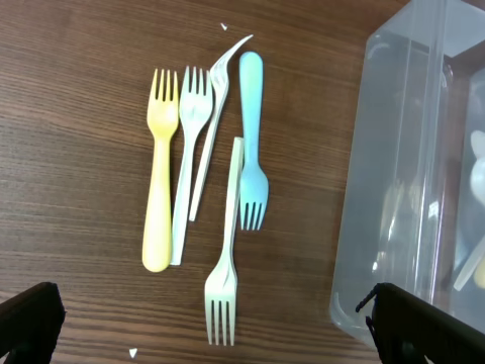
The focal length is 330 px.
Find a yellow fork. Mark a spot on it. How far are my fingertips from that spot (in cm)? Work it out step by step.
Where the fingertips would meet: pixel (215, 298), depth ≈ 9.5 cm
Yellow fork: pixel (163, 104), depth ≈ 26.9 cm
Ahead = object depth − fingertip depth = 26.9 − 9.5 = 17.4 cm
Right of the fingertips ≈ -4.5 cm
Down from the fingertips ≈ -9.8 cm
Straight-line distance = √(ahead² + right² + down²) = √(17.4² + (-4.5)² + (-9.8)²) = 20.5 cm
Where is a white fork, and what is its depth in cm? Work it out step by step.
Pixel: (196, 97)
Edge pixels: (180, 263), (199, 70)
Apparent size = √((199 − 180)² + (263 − 70)²) = 194 px
True size ≈ 16.4 cm
Distance from the camera = focal length × true size ÷ apparent size = 330 × 16.4 ÷ 194 = 27.9 cm
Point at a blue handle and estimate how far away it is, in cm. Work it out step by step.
Pixel: (251, 70)
Edge pixels: (251, 52), (251, 162)
Apparent size = 162 − 52 = 110 px
True size ≈ 10.0 cm
Distance from the camera = focal length × true size ÷ apparent size = 330 × 10.0 ÷ 110 = 30.0 cm
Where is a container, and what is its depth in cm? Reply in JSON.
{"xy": [451, 86], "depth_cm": 35.7}
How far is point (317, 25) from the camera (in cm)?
32.4
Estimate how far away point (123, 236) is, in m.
0.253
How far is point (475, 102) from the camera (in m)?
0.364
